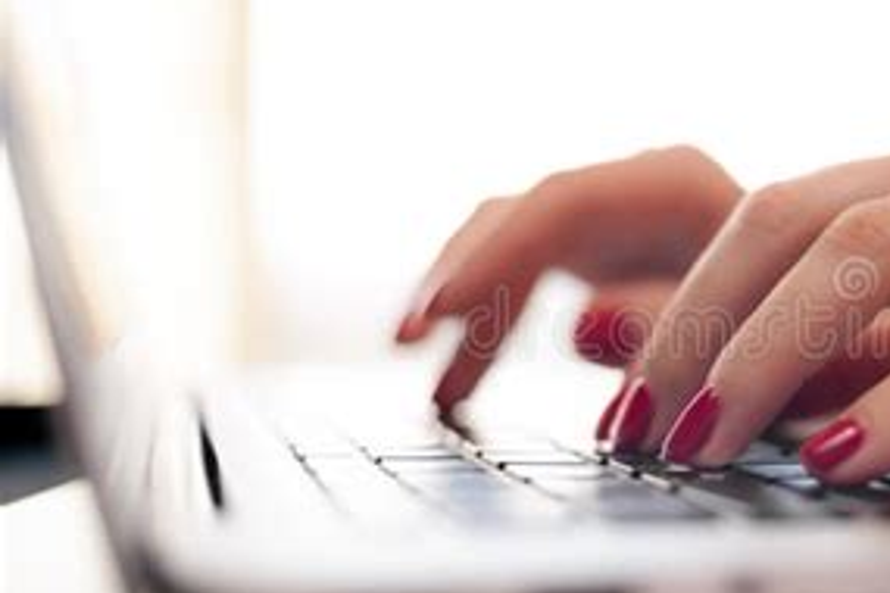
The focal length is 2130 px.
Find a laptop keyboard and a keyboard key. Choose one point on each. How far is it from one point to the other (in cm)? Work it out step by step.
Laptop keyboard: pixel (629, 485), depth ≈ 28.6 cm
Keyboard key: pixel (623, 500), depth ≈ 26.8 cm
Difference in the image plane ≈ 0.0 cm
Depth difference = 28.6 - 26.8 = 1.8 cm
Total distance = sqrt(difference in the image plane^2 + depth difference^2) = sqrt(0.0^2 + 1.8^2) = 1.8 cm
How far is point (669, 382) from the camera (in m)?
0.341
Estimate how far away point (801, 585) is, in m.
0.234
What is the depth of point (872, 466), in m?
0.295
